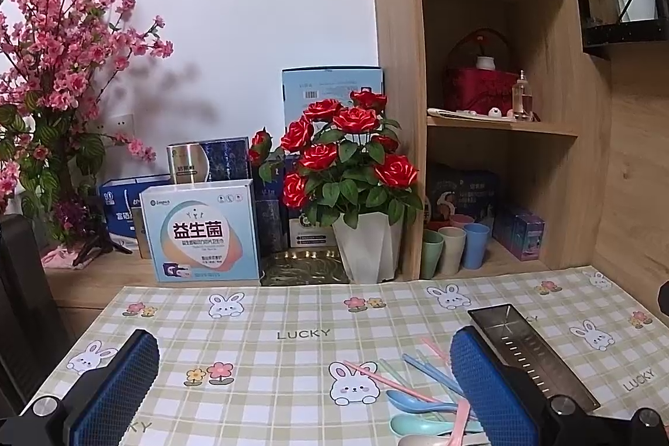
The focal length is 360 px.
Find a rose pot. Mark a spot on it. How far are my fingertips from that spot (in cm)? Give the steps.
Where the fingertips would meet: at (301, 321), depth ≈ 13.1 cm
Rose pot: at (370, 245), depth ≈ 75.8 cm
Ahead = object depth − fingertip depth = 75.8 − 13.1 = 62.7 cm
Right of the fingertips ≈ 14.6 cm
Down from the fingertips ≈ 0.5 cm
Distance = √(ahead² + right² + down²) = √(62.7² + 14.6² + 0.5²) = 64.4 cm
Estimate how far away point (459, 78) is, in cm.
83.7
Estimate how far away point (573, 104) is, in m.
0.644
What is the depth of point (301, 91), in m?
0.915
